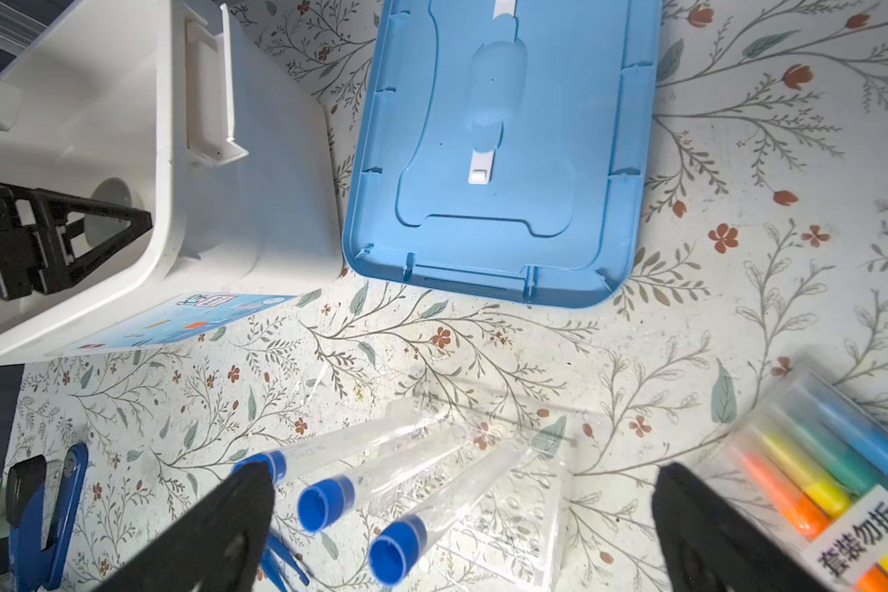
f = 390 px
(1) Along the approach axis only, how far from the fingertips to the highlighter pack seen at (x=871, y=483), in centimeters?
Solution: The highlighter pack seen at (x=871, y=483): 6.4 centimeters.
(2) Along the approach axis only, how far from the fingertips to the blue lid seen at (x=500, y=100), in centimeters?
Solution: The blue lid seen at (x=500, y=100): 28.5 centimeters.
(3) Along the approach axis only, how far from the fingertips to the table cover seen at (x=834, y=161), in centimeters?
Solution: The table cover seen at (x=834, y=161): 16.9 centimeters.
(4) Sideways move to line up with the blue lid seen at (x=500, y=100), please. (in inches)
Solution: Roughly 1.4 inches to the right for the blue lid seen at (x=500, y=100).
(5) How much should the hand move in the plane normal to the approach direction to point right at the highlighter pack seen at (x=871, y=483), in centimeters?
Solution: The sideways and vertical offset from the gripper's axis to the highlighter pack seen at (x=871, y=483) is 20.4 centimeters to the right and 9.3 centimeters down.
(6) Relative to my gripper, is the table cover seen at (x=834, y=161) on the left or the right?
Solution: It's right for the table cover seen at (x=834, y=161).
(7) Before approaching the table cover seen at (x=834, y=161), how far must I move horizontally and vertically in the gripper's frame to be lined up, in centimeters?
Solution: The in-plane displacement from the gripper axis to the table cover seen at (x=834, y=161) amounts to 22.4 centimeters to the right and 3.1 centimeters up.
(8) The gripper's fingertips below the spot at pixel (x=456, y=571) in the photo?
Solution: No.
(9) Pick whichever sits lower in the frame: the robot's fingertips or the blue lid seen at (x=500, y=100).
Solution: In the frame, the robot's fingertips appear lower than the blue lid seen at (x=500, y=100).
